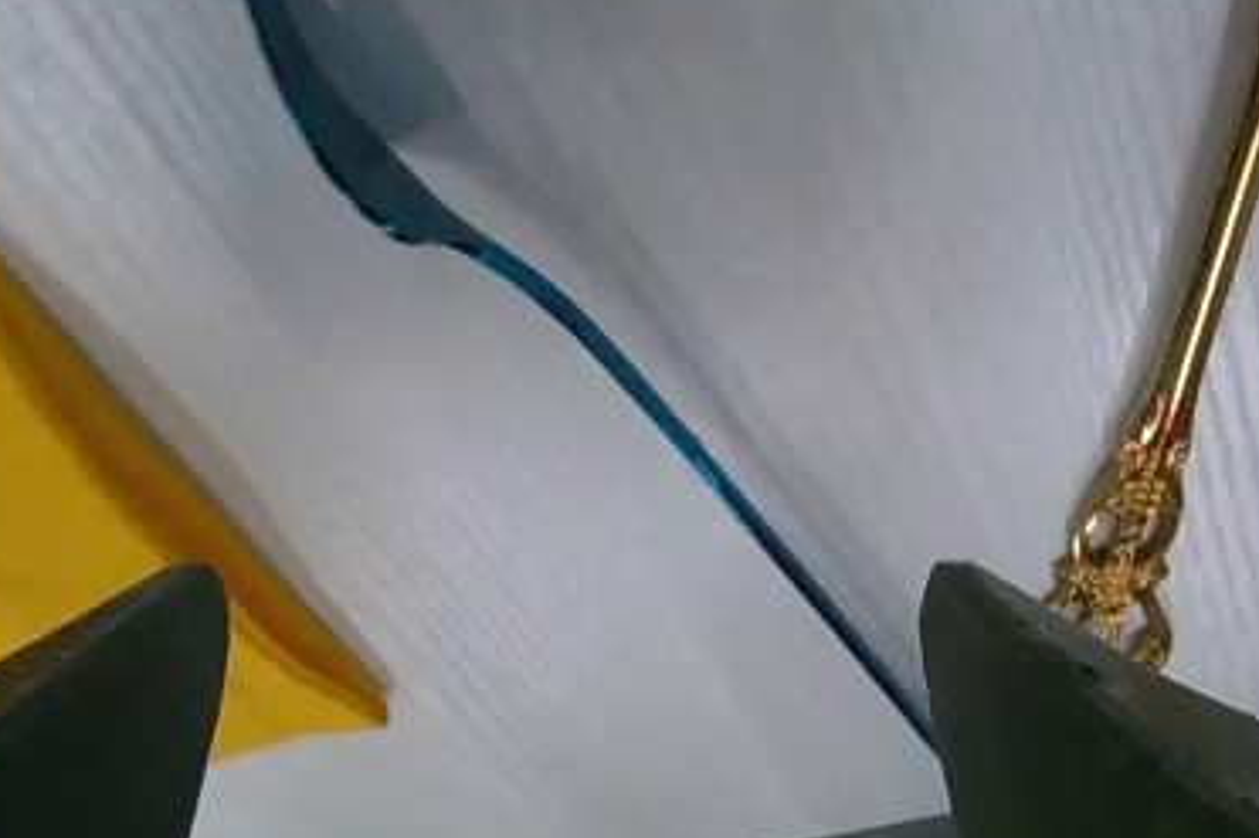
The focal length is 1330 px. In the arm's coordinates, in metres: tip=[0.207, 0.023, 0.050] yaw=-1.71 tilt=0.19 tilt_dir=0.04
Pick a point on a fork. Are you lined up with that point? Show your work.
Fork: at (476, 245)
Going straight down, the gripper lands at: (584, 375)
Gap right in the picture ≈ -0.011 m
Gap up in the picture ≈ 0.029 m
Picture right, in the arm's axes = (cos(yaw), sin(yaw)) = (cos(-1.71), sin(-1.71)) = (-0.139, -0.990)
Picture up, in the arm's axes = (-sin(yaw), cos(yaw)) = (0.990, -0.139)
Move = gap right × picture right + gap up × picture up = -0.011 × (-0.139, -0.990) + 0.029 × (0.990, -0.139) = (0.030, 0.007) m
Goal = tip + move = (0.207, 0.023) + (0.030, 0.007) = (0.237, 0.030) m
Length of the move = √(0.030² + 0.007²) = 0.031 m
Lined up (within 0.02 m)? 0.031 ≥ 0.02, so no
